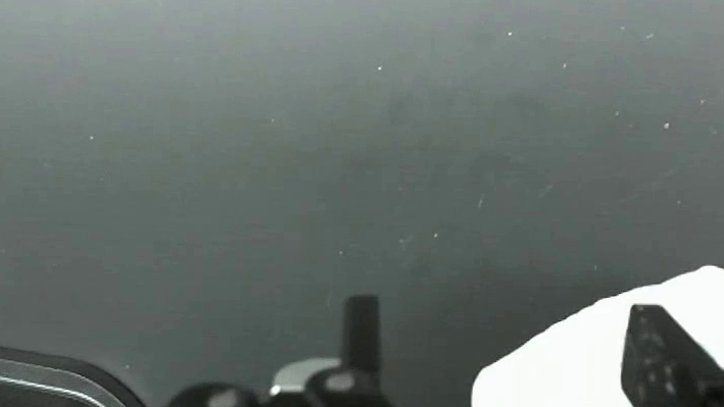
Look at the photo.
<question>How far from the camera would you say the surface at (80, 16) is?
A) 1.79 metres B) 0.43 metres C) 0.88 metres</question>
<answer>B</answer>
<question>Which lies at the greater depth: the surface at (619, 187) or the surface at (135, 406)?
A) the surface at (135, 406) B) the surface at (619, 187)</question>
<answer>A</answer>
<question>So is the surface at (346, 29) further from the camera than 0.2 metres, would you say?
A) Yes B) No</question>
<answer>A</answer>
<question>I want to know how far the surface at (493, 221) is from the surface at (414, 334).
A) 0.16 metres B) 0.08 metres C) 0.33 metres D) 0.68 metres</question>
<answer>B</answer>
